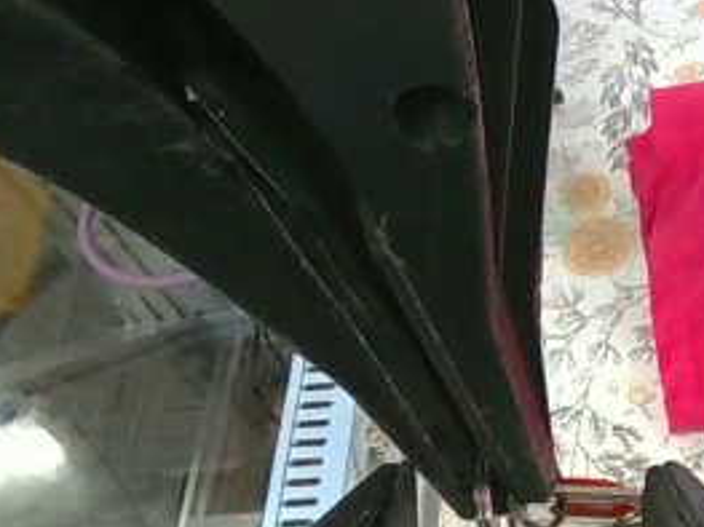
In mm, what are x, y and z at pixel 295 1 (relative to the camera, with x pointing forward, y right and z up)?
(92, -4, 22)

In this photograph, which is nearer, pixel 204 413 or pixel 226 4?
pixel 226 4

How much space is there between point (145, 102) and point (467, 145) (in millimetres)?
32

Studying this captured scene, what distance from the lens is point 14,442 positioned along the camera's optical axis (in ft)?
1.980

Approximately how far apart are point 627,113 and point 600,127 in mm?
18

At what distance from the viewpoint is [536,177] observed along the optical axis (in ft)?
0.538

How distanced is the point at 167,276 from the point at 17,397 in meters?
0.106

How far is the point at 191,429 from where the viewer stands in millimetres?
569

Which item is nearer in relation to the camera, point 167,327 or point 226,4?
point 226,4

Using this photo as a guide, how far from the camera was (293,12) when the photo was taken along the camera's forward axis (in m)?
0.093

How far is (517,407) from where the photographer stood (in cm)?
14.4

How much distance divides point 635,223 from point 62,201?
37.5 cm

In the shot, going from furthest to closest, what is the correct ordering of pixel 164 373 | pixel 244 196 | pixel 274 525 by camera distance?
1. pixel 164 373
2. pixel 274 525
3. pixel 244 196

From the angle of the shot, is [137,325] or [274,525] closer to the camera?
[274,525]

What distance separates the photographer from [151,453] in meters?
0.568

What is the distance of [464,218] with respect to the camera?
0.119 metres

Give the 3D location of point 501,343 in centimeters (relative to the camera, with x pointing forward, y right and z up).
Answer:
(13.5, 2.0, -1.0)

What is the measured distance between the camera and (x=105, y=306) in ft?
2.124

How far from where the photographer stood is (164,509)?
543 mm

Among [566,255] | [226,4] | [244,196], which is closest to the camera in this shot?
[226,4]

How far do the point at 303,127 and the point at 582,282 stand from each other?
446 millimetres

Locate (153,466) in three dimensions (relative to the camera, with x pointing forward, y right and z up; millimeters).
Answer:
(562, -101, -106)

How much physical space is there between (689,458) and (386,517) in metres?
0.374
